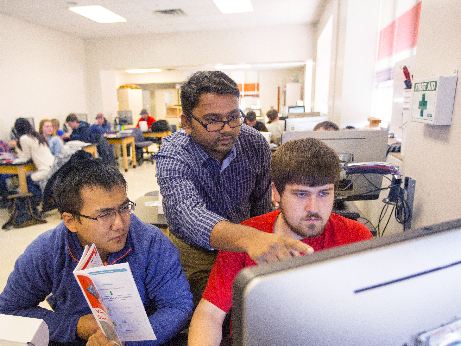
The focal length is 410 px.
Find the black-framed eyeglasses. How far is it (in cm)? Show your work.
Position in the image: (111, 214)
Edges: (72, 214), (134, 209)
Size in the image = sqrt((134 - 72)^2 + (214 - 209)^2) = 62 px
Actual size: about 13.4 cm
Distance = focal length * actual size / size in the image = 410 * 13.4 / 62 = 88.6 cm
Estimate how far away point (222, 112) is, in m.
1.023
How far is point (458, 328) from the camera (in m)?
0.416
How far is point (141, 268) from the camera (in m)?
0.895
